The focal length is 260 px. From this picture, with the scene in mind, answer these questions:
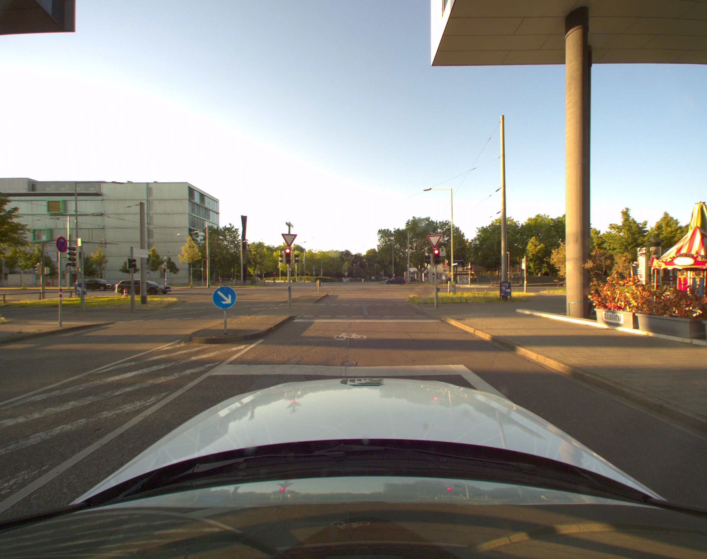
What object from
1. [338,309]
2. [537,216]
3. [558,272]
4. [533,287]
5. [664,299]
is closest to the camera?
[664,299]

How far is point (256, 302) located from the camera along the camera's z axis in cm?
1808

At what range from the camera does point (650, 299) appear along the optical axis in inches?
253

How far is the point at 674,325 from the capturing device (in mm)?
5753

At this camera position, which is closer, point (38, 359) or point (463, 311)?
point (38, 359)

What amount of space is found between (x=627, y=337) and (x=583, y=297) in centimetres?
350

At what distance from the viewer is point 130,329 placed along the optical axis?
9.15 meters

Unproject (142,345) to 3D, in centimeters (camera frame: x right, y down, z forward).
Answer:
(-534, 164, 655)

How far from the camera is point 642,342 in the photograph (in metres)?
5.55

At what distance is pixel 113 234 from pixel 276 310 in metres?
82.5

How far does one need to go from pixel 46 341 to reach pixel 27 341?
1.62 feet

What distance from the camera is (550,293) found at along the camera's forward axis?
20815 mm

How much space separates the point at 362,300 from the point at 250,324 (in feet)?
35.1

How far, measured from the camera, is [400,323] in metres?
9.44

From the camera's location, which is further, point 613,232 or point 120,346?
point 613,232

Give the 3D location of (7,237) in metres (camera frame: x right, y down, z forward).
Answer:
(-32.00, -3.66, 24.11)

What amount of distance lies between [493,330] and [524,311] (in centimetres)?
490

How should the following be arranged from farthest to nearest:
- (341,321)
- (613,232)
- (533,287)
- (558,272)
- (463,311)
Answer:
(533,287) → (613,232) → (463,311) → (558,272) → (341,321)

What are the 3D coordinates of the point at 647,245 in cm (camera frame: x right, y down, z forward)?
(2470, -273, 2258)

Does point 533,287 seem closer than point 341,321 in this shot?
No

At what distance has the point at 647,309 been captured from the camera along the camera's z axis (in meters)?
6.39

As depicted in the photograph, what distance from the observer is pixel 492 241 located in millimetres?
61380

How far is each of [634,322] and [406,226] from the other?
6336cm
